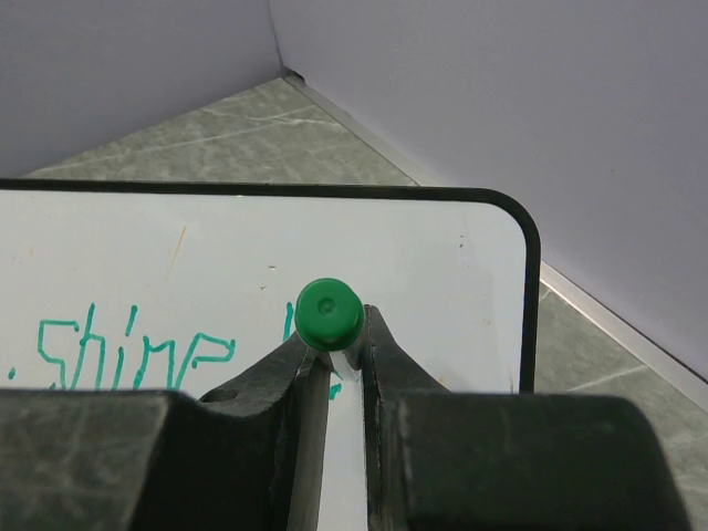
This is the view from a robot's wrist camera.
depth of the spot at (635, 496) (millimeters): 30
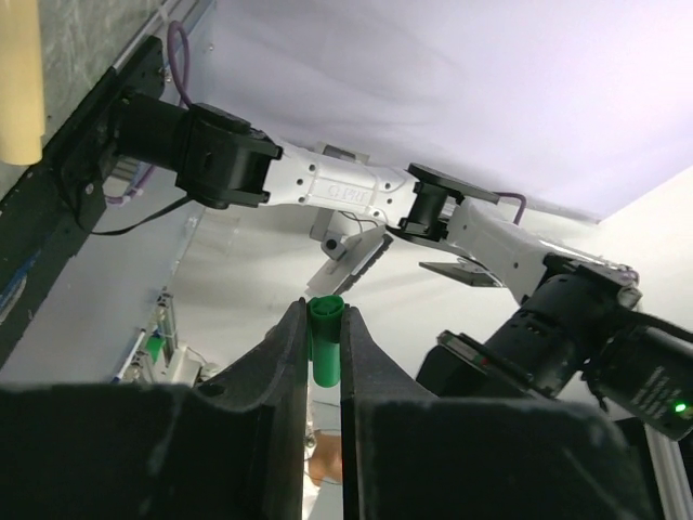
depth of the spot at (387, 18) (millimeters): 582
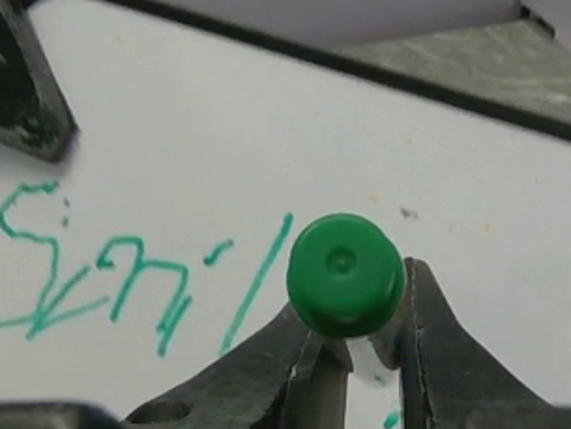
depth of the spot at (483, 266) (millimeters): 207
